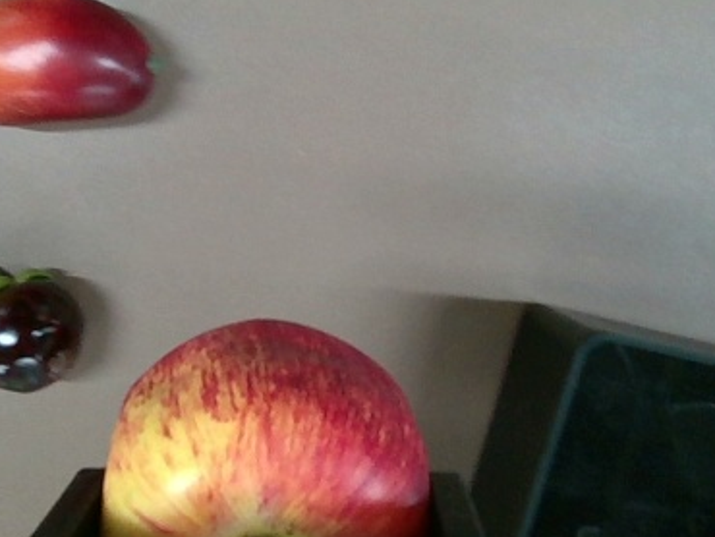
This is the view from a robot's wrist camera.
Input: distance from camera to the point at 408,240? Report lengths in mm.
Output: 434 mm
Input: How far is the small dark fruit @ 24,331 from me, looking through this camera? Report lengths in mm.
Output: 373 mm
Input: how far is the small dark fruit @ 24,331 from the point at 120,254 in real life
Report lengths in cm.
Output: 7.1 cm
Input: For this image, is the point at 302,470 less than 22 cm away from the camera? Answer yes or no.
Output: Yes
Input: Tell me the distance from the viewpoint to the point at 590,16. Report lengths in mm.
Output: 418 mm
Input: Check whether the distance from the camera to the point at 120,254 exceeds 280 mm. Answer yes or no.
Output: Yes
